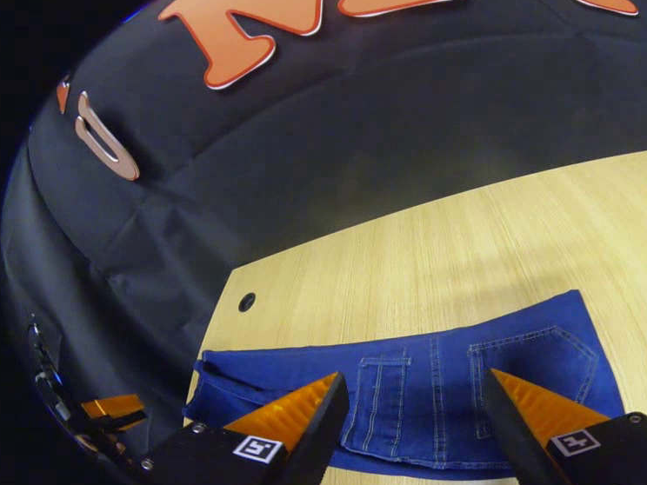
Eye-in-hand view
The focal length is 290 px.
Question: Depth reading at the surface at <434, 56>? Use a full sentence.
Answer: The picture puts the surface at <434, 56> at a depth of 25.1 cm.

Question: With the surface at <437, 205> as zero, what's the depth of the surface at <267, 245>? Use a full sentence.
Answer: From the viewpoint, the surface at <267, 245> is farther than the surface at <437, 205> by approximately 16.7 cm.

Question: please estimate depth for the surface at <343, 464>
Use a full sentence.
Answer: The range from the camera to the surface at <343, 464> is 18.9 cm.

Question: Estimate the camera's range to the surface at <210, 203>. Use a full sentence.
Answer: The picture puts the surface at <210, 203> at a depth of 52.7 cm.

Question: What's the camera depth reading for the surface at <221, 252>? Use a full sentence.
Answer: The estimated depth of the surface at <221, 252> from the camera is 66.2 cm.

